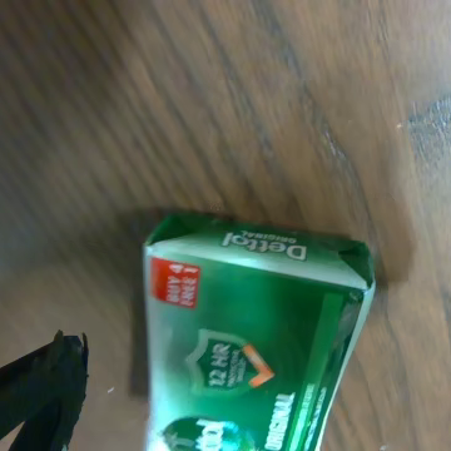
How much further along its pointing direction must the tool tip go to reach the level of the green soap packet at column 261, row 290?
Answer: Still 0.3in.
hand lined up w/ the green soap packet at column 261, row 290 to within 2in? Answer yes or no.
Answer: yes
